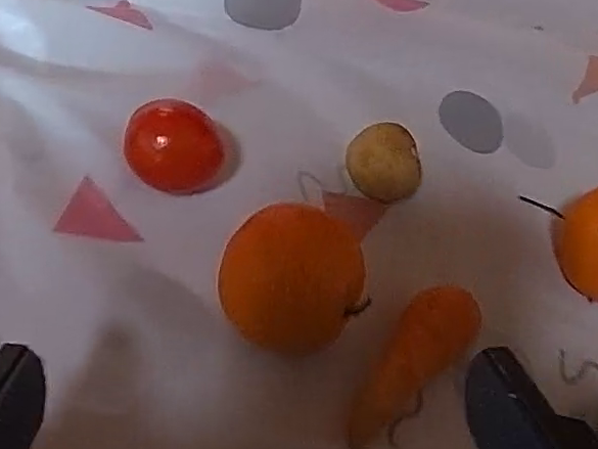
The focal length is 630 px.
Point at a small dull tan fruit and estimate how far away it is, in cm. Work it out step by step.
Position in the image: (380, 160)
Edge pixels: (373, 124), (392, 201)
Apparent size = √((392 − 373)² + (201 − 124)²) = 79 px
Physical size ≈ 2.6 cm
Depth = focal length × physical size ÷ apparent size = 630 × 2.6 ÷ 79 = 20.7 cm
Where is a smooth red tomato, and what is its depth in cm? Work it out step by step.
Position in the image: (170, 141)
Edge pixels: (124, 146), (223, 146)
Apparent size = 223 − 124 = 99 px
Physical size ≈ 3.0 cm
Depth = focal length × physical size ÷ apparent size = 630 × 3.0 ÷ 99 = 19.1 cm
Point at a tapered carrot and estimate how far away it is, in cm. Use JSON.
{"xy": [438, 330], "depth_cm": 16.3}
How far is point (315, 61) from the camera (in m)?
0.25
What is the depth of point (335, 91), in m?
0.24
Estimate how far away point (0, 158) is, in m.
0.18
